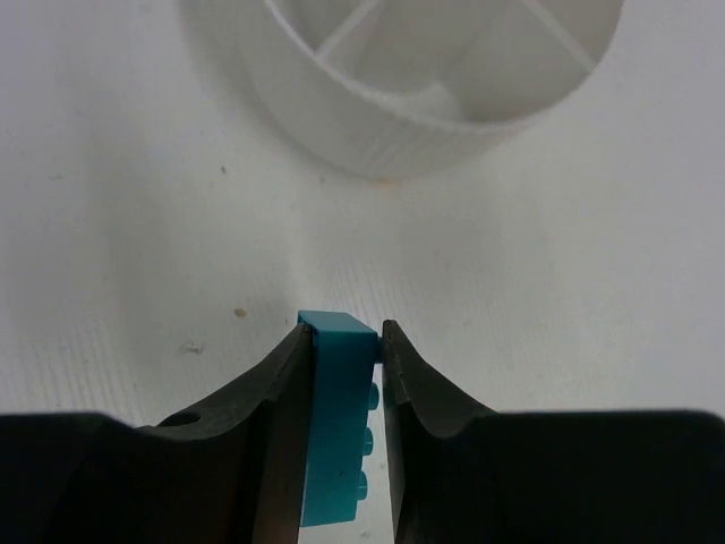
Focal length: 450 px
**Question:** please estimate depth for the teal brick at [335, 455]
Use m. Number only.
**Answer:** 0.14

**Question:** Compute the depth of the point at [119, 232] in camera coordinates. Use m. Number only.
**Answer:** 0.21

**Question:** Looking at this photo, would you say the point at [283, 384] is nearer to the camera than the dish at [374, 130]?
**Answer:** Yep

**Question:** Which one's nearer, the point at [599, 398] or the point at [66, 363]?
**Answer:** point at [66, 363]

